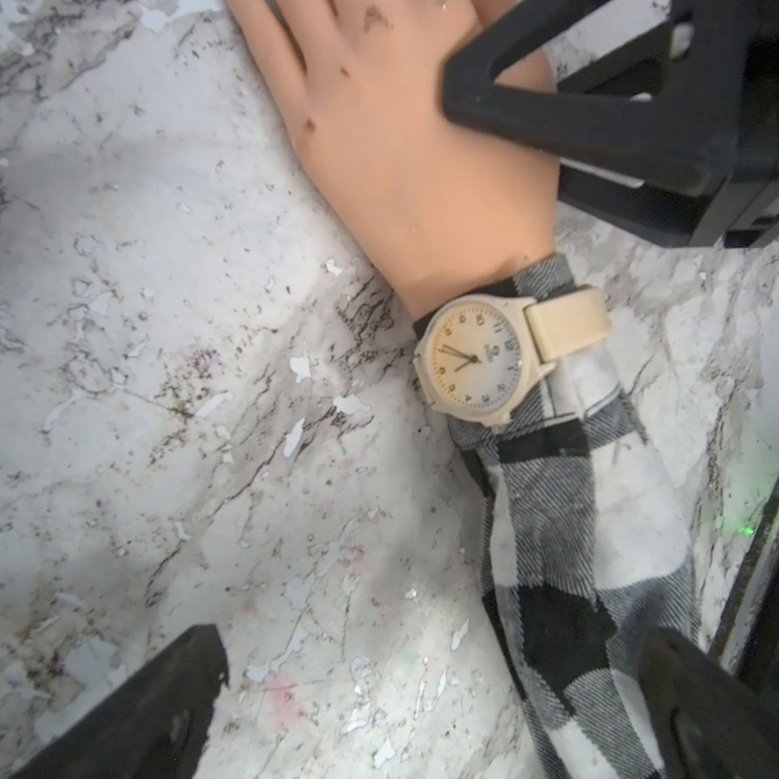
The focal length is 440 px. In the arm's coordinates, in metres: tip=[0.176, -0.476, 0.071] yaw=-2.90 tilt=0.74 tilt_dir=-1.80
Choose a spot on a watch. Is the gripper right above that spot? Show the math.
Watch: at (493, 342)
Where the gripper would land: (364, 589)
Error right in the picture ≈ 0.025 m
Error up in the picture ≈ 0.070 m
Picture right, in the arm's axes = (cos(yaw), sin(yaw)) = (cos(-2.90), sin(-2.90)) = (-0.971, -0.239)
Picture up, in the arm's axes = (-sin(yaw), cos(yaw)) = (0.239, -0.971)
Move = error right × picture right + error up × picture up = 0.025 × (-0.971, -0.239) + 0.070 × (0.239, -0.971) = (-0.008, -0.074) m
Target = tip + move = (0.176, -0.476) + (-0.008, -0.074) = (0.168, -0.550) m
Length of the move = √((-0.008)² + (-0.074)²) = 0.074 m
Lined up (within 0.02 m)? 0.074 ≥ 0.02, so no
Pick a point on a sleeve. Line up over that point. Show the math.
Sleeve: at (584, 577)
Where the gripper would land: (364, 589)
Error right in the picture ≈ 0.053 m
Error up in the picture ≈ 0.007 m
Picture right, in the arm's axes = (cos(yaw), sin(yaw)) = (cos(-2.90), sin(-2.90)) = (-0.971, -0.239)
Picture up, in the arm's axes = (-sin(yaw), cos(yaw)) = (0.239, -0.971)
Move = error right × picture right + error up × picture up = 0.053 × (-0.971, -0.239) + 0.007 × (0.239, -0.971) = (-0.050, -0.019) m
Target = tip + move = (0.176, -0.476) + (-0.050, -0.019) = (0.126, -0.495) m
Length of the move = √((-0.050)² + (-0.019)²) = 0.053 m
Lined up before the move (within 0.02 m)? 0.053 ≥ 0.02, so no
